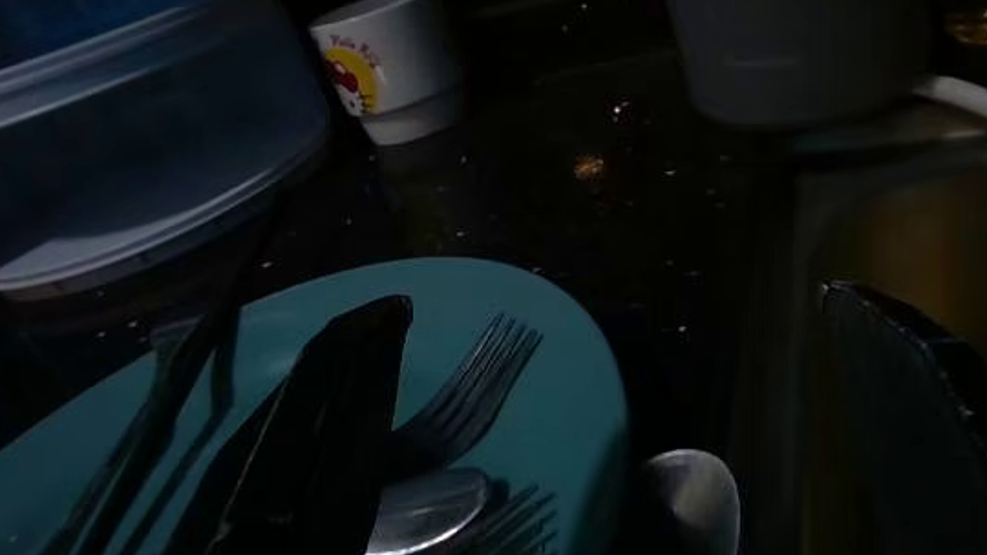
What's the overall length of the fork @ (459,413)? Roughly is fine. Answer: Around 52 millimetres
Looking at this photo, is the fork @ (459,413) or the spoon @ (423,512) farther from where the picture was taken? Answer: The fork
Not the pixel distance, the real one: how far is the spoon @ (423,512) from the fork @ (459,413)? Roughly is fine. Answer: Around 35 millimetres
